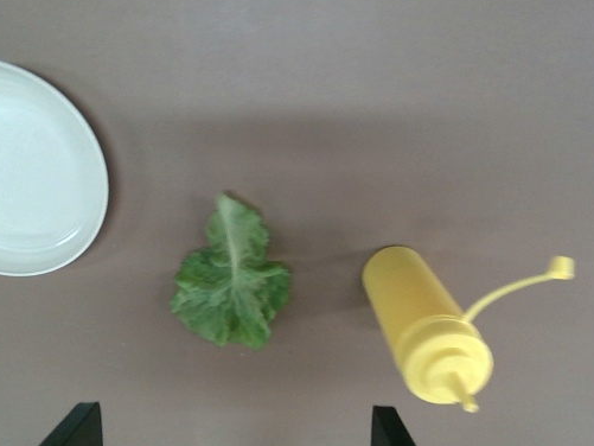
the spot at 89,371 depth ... 50.1cm
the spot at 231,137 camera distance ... 42.7cm
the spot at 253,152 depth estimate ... 43.2cm
